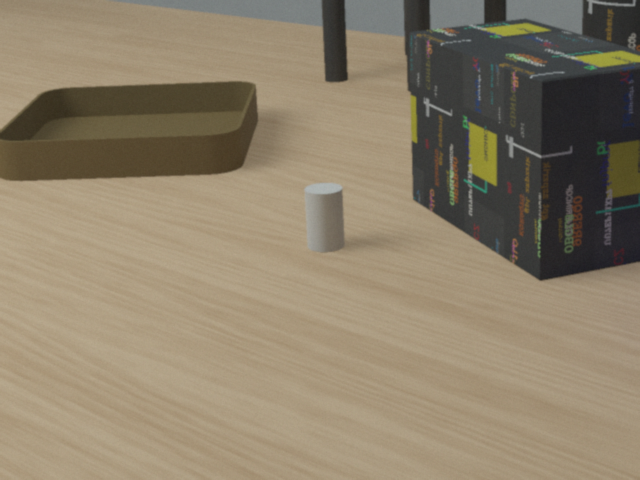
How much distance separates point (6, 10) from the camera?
1.299 meters

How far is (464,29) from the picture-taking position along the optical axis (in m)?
0.614

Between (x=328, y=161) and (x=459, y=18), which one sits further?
(x=459, y=18)

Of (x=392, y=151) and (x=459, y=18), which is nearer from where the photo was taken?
(x=392, y=151)

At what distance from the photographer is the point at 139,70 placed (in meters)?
0.982

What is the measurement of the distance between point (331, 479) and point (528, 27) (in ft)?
0.980

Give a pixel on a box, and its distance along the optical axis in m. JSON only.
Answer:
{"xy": [529, 142], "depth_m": 0.521}

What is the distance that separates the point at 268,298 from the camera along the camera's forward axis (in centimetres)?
52.9

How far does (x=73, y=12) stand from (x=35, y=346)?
0.828 m

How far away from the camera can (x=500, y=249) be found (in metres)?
0.561

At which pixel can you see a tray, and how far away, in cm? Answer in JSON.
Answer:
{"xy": [131, 120], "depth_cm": 81.9}

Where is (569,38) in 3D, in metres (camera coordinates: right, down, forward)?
(0.113, -0.091, 0.581)

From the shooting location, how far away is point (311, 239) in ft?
1.899

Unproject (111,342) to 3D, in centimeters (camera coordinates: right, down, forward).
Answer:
(-8.0, 3.9, 49.4)

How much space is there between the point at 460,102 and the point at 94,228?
0.189 meters

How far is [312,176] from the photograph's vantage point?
69.2 centimetres

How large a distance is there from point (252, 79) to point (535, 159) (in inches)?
17.48

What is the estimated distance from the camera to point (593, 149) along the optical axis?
522mm

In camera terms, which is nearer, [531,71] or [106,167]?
[531,71]
